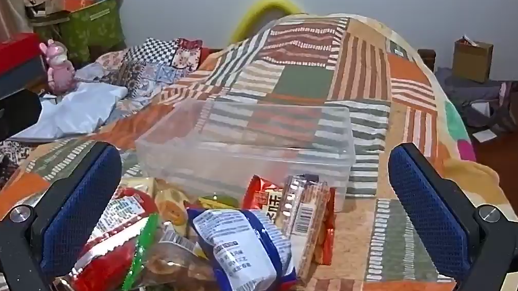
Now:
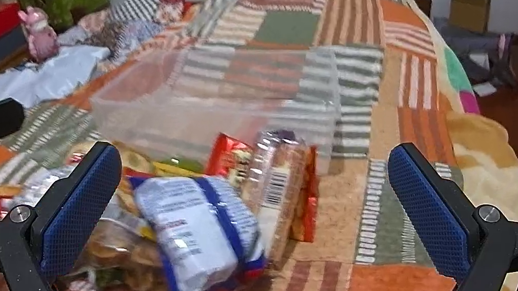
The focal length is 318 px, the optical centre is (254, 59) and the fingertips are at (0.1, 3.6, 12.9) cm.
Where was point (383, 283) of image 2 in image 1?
out of view
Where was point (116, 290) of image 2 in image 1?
out of view
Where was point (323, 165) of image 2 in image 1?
[339, 203]
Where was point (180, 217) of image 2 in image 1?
[233, 240]
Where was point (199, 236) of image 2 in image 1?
[248, 253]
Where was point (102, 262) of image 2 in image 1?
[159, 278]
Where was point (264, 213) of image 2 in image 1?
[294, 240]
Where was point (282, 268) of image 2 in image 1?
[306, 285]
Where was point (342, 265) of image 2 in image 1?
[355, 282]
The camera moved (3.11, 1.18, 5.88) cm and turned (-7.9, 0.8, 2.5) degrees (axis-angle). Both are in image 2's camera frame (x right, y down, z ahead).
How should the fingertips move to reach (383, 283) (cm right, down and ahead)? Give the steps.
In image 1: out of view, so can't triangulate
Depth by eye ≈ 17.1 cm
Right of the camera ≈ 9.2 cm
Down from the camera ≈ 16.0 cm
From the fingertips = (right, down, depth) − fingertips = (9.2, 16.0, 17.1) − (0.1, 3.6, 12.9) = (9.1, 12.4, 4.2) cm
Between the fingers? no
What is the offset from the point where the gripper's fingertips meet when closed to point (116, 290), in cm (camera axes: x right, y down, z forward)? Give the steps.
In image 1: out of view, so can't triangulate
Depth by eye ≈ 17.6 cm
Right of the camera ≈ -10.4 cm
Down from the camera ≈ 17.5 cm
From the fingertips = (right, down, depth) − fingertips = (-10.4, 17.5, 17.6) − (0.1, 3.6, 12.9) = (-10.5, 13.9, 4.7) cm
Between the fingers? no
